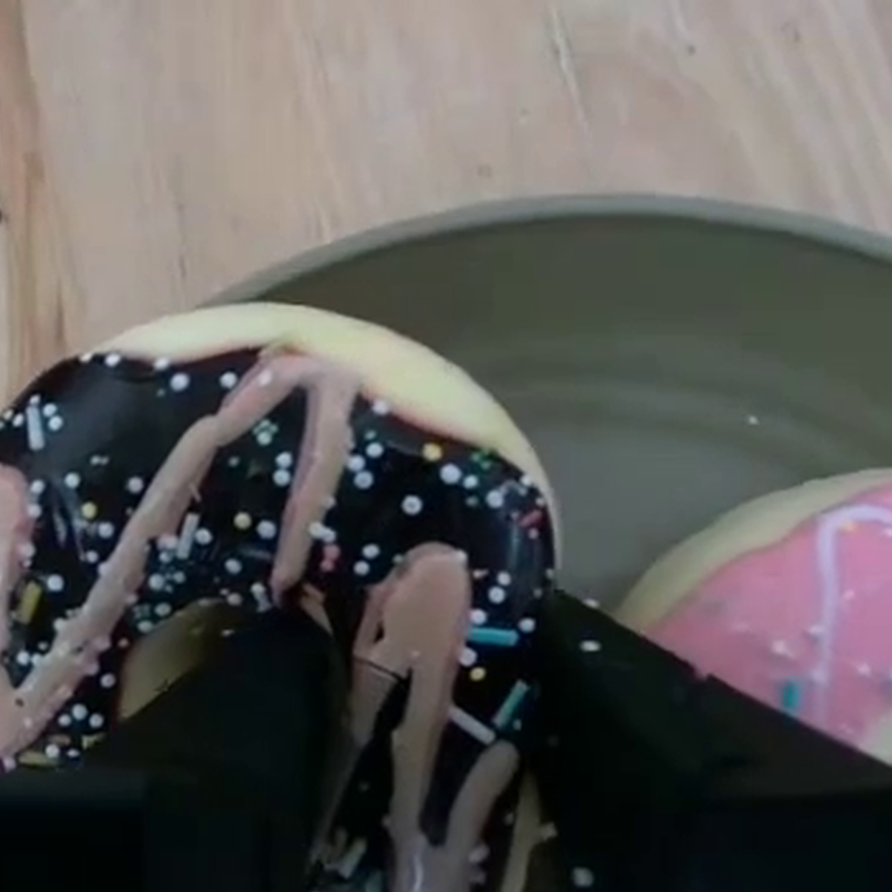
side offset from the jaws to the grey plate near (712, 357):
Right by 4 cm.
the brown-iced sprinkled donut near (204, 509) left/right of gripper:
Left.
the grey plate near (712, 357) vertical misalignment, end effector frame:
Up by 3 cm.
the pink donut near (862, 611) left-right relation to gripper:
Right.
